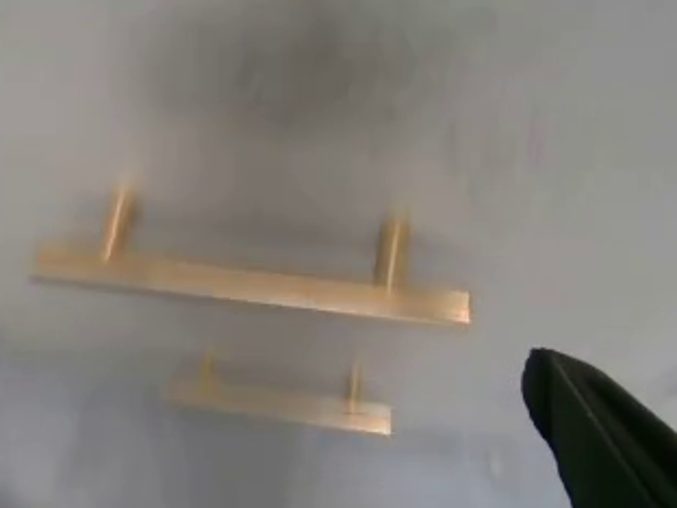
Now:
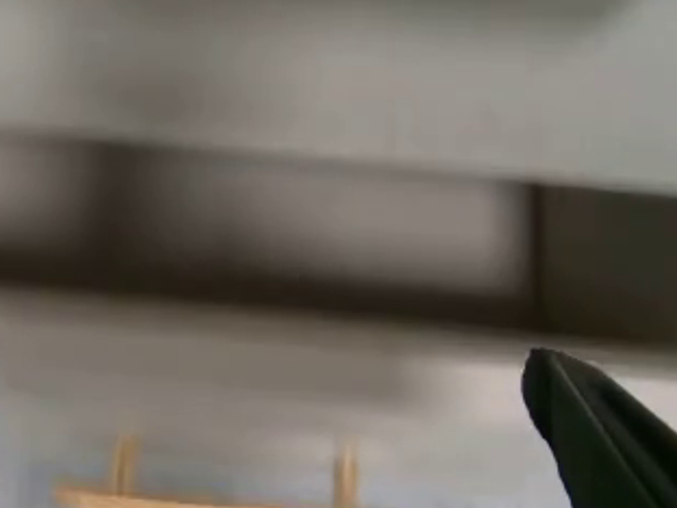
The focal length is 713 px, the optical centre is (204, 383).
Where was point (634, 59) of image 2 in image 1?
out of view
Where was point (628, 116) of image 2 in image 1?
out of view
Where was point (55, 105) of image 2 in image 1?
out of view
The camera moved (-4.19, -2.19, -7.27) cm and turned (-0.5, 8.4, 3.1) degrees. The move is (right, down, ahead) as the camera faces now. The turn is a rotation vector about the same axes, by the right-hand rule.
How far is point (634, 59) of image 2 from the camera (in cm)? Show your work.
Match in image 1: out of view, so can't triangulate
Estimated depth ≈ 15.3 cm
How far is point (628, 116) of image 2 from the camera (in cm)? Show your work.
Match in image 1: out of view, so can't triangulate
Estimated depth ≈ 17.3 cm
